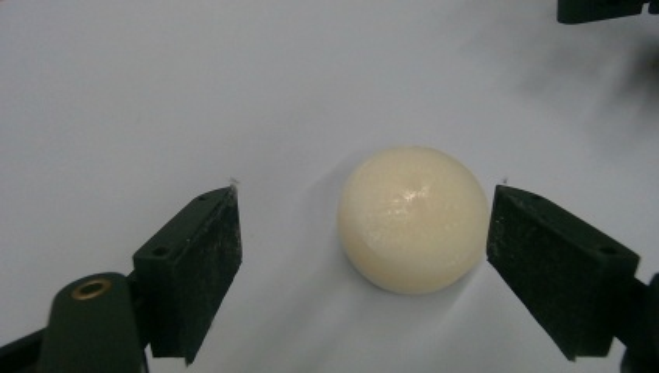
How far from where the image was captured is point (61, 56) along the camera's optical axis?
0.799 feet

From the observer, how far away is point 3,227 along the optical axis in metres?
0.174

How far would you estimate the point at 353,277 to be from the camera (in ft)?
0.532

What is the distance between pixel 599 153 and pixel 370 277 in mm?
165

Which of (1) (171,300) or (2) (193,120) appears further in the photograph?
(2) (193,120)

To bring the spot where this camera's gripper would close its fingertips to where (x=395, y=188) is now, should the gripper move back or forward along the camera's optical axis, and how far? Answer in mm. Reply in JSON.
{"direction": "forward", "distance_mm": 34}

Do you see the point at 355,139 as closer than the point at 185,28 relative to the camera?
Yes

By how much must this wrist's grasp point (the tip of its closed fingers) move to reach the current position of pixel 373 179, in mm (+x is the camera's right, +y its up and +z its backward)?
(10, 11, -37)

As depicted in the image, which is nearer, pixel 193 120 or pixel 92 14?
pixel 193 120

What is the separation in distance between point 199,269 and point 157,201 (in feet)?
0.417

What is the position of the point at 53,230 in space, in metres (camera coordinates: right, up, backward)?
(-0.143, -0.023, -0.174)

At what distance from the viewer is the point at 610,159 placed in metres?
0.198

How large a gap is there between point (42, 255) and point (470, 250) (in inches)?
7.98

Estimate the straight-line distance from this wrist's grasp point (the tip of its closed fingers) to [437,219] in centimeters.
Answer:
4.5

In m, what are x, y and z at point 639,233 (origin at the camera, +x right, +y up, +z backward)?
(0.161, -0.024, -0.174)

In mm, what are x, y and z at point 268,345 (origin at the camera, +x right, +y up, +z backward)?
(-27, -69, -146)

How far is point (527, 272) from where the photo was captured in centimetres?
8.2

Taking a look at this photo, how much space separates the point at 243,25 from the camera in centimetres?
26.3

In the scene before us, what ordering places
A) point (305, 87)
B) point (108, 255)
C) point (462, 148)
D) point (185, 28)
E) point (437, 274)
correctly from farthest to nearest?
point (185, 28)
point (305, 87)
point (462, 148)
point (108, 255)
point (437, 274)

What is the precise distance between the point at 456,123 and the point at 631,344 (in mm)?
166

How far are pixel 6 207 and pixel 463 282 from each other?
9.50 inches

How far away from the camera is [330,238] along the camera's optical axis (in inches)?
6.78

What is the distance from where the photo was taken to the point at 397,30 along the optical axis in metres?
0.260

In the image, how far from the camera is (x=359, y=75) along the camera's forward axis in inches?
9.22

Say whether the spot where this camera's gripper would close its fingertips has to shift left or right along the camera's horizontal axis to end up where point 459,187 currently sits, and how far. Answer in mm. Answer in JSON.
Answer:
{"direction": "right", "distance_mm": 47}

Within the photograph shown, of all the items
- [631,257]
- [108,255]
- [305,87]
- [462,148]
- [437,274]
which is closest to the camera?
[631,257]

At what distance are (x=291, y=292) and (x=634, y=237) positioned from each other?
178 millimetres
